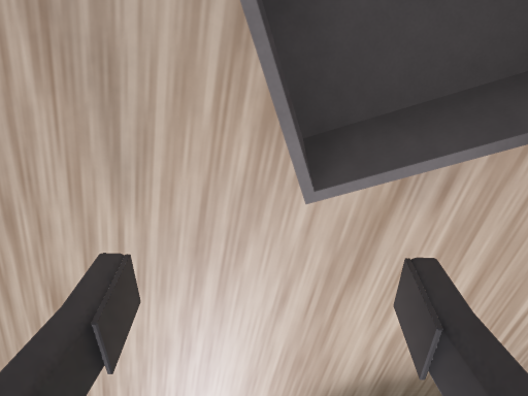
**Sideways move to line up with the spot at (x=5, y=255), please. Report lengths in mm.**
Left 98 millimeters.

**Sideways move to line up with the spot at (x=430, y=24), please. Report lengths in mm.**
Right 42 millimeters.

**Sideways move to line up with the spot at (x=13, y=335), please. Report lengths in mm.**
Left 110 millimeters.

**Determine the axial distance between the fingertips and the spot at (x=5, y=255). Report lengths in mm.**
18 millimeters.

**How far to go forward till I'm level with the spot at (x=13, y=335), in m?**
0.02 meters.

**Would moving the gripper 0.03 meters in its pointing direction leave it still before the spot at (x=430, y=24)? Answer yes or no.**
No.

